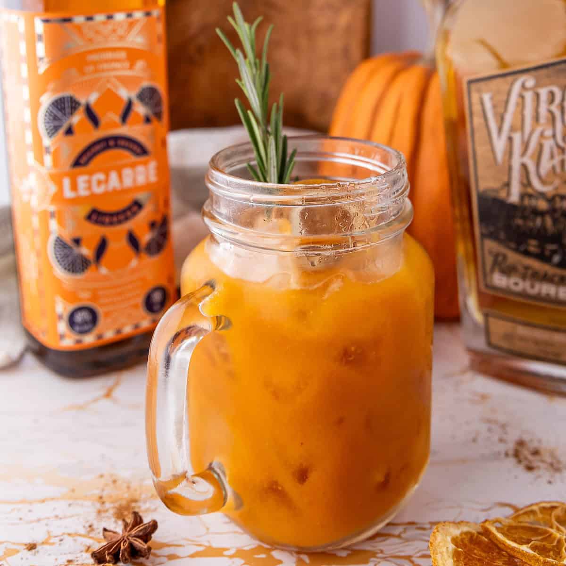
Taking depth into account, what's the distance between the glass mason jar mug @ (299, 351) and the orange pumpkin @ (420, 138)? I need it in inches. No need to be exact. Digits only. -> 7
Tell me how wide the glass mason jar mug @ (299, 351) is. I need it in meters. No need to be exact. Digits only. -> 0.09
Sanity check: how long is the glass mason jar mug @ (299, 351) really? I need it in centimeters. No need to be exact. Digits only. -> 13
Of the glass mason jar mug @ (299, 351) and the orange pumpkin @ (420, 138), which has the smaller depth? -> glass mason jar mug
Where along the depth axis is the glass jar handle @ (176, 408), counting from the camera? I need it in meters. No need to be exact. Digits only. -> 0.37
